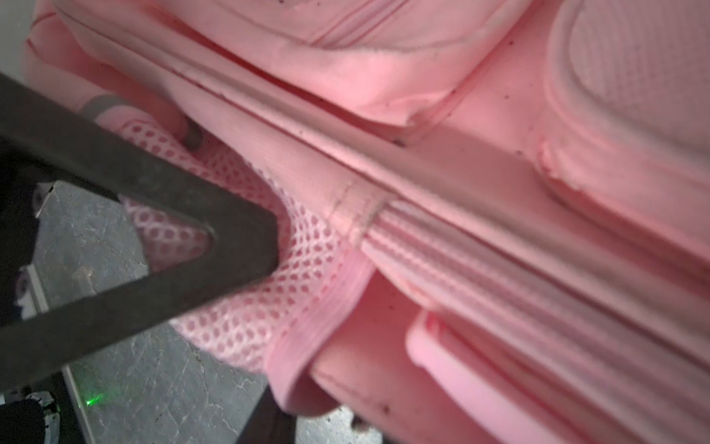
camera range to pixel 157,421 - 28 centimetres
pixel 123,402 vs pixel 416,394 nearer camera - pixel 416,394
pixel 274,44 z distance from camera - 9 centimetres
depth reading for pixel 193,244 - 8 centimetres
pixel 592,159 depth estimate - 6 centimetres
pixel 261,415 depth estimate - 8 centimetres
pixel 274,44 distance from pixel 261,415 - 9 centimetres
